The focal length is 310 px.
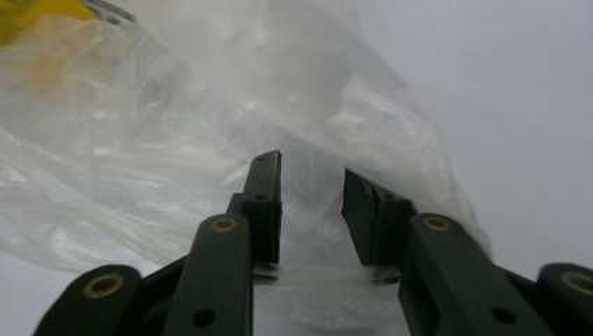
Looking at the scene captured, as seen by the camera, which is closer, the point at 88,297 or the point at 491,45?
the point at 88,297

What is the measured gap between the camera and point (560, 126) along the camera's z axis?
147 mm

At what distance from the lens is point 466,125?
155mm

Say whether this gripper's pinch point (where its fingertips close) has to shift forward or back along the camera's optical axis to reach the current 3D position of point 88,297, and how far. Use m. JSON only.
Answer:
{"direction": "back", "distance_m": 0.060}

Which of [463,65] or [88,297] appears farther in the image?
[463,65]

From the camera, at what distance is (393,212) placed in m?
0.075

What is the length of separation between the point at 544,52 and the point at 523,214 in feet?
0.280

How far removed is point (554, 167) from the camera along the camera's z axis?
14.4 cm

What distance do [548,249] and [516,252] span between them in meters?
0.013

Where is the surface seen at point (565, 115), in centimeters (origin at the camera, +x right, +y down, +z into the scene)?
(13.2, -2.6, 14.8)

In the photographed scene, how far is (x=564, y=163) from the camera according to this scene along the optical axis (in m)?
0.143

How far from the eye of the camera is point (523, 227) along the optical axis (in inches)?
5.49

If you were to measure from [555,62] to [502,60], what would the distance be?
2.4 cm

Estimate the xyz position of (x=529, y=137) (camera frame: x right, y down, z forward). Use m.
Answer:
(0.115, -0.015, 0.148)

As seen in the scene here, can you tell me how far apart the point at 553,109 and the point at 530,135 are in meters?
0.017

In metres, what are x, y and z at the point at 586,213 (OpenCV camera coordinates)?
(0.131, 0.021, 0.136)

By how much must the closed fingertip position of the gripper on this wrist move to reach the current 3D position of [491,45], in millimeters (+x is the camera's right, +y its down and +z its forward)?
(95, -72, 48)

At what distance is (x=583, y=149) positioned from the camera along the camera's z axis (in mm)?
143

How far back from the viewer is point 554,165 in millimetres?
144

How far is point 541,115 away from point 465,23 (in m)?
0.063

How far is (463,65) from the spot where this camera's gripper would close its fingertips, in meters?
0.112

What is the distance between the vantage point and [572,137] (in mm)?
145
